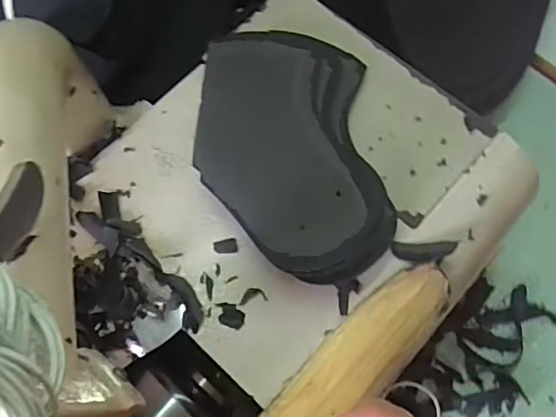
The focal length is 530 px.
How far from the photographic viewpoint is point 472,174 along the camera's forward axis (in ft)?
1.05

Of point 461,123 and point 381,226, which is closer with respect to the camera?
point 381,226

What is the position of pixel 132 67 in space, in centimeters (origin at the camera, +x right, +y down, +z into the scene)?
(-9.9, -9.6, 35.8)

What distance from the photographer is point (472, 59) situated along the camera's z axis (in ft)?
1.49

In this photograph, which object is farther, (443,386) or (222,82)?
(443,386)

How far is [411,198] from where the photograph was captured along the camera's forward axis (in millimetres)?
314

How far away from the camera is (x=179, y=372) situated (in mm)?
304

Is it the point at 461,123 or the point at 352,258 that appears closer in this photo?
the point at 352,258

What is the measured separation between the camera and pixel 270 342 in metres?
0.29

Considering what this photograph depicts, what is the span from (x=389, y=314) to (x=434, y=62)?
25.8cm

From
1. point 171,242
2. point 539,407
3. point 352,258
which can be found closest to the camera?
point 352,258

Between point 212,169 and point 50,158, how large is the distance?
3.96 inches

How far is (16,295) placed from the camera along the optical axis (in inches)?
5.14

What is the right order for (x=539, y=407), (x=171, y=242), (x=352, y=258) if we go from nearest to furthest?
(x=352, y=258), (x=171, y=242), (x=539, y=407)

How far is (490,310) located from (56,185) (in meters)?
0.36

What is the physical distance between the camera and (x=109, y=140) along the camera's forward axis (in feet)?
1.07

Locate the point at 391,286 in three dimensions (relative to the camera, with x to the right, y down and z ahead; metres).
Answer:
(0.064, 0.044, 0.293)

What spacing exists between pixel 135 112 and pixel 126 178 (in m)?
0.05

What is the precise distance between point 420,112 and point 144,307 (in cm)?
20.7

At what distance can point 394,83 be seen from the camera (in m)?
0.34

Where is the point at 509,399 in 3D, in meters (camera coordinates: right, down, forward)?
(0.180, 0.148, 0.409)

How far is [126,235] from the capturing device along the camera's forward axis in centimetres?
30.2

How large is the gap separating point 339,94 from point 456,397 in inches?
9.97
